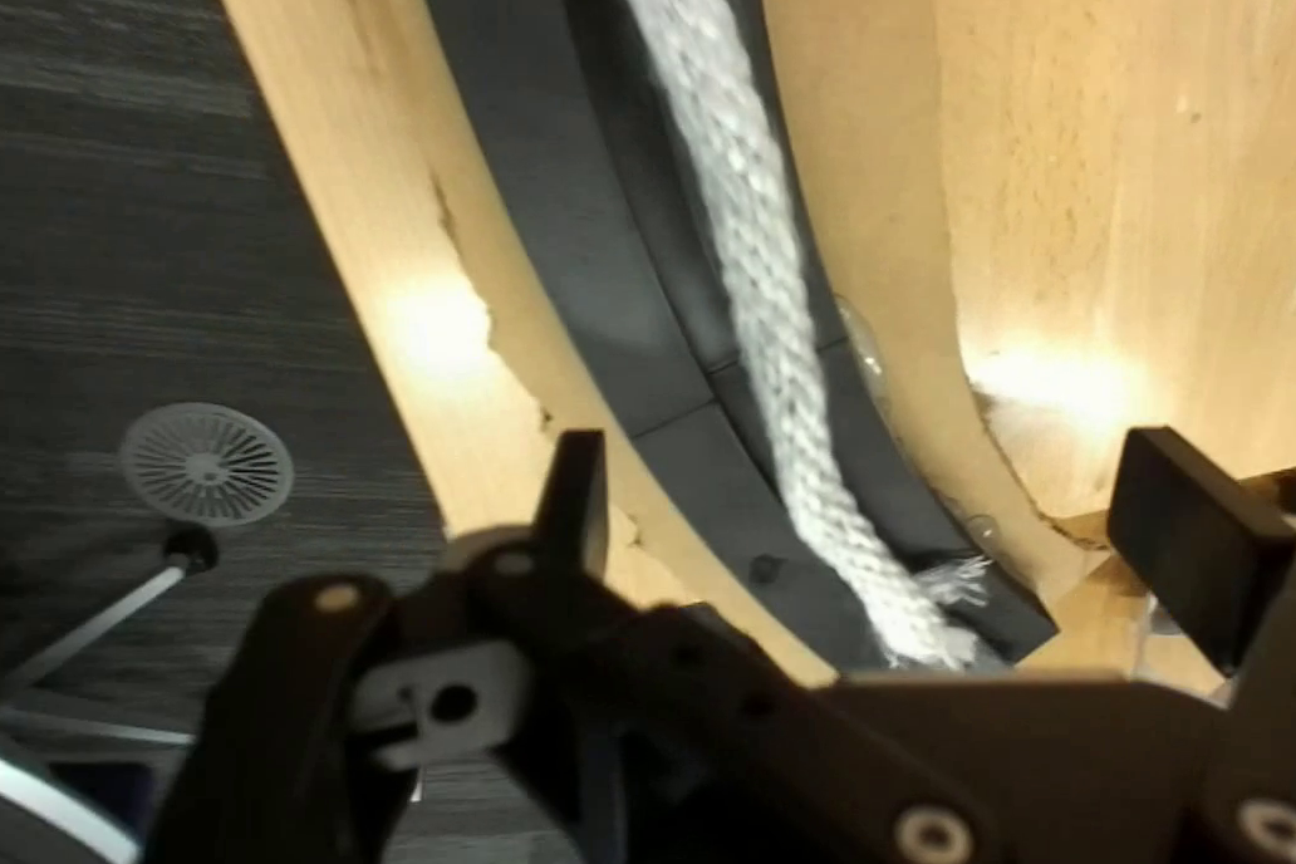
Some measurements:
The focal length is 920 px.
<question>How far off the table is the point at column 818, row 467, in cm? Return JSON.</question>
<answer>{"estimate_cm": 8.0}</answer>
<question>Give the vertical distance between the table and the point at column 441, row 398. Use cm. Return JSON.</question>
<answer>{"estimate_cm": 0.0}</answer>
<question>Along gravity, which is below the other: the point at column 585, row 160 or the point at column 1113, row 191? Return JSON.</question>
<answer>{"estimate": "point at column 1113, row 191"}</answer>
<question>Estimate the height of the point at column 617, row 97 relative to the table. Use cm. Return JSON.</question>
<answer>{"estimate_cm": 7.8}</answer>
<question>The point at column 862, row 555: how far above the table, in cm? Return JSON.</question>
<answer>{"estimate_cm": 8.0}</answer>
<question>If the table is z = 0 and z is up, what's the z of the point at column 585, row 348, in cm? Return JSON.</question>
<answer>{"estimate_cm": 7.9}</answer>
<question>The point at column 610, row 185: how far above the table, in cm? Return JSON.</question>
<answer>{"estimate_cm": 7.9}</answer>
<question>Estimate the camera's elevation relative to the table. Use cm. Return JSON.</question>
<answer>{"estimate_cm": 26.9}</answer>
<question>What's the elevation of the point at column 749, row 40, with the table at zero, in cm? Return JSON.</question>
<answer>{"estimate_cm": 8.0}</answer>
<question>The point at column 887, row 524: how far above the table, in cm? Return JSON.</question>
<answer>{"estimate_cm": 7.4}</answer>
